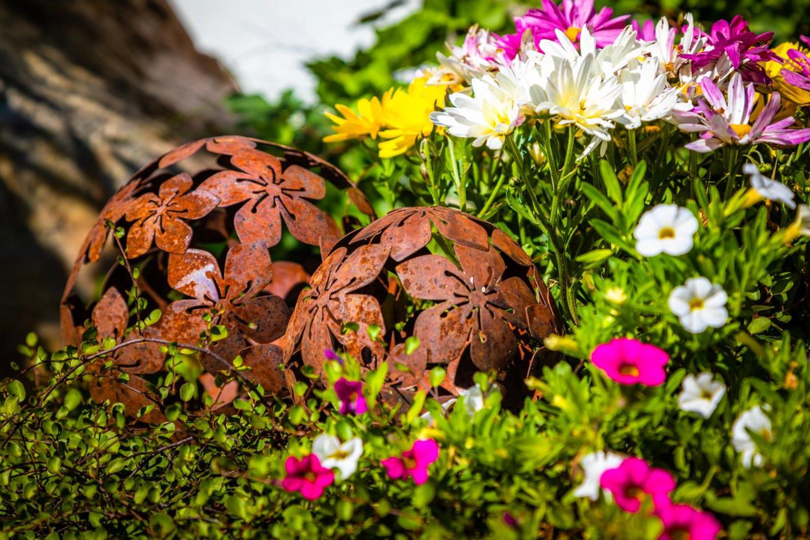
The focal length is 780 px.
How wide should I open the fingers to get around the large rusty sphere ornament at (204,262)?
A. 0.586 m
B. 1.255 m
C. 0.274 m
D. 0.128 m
D
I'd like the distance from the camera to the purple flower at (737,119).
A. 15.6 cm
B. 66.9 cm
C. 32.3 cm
C
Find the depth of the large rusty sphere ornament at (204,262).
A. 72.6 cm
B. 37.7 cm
B
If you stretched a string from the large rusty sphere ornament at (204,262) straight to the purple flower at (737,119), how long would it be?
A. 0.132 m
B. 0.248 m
B
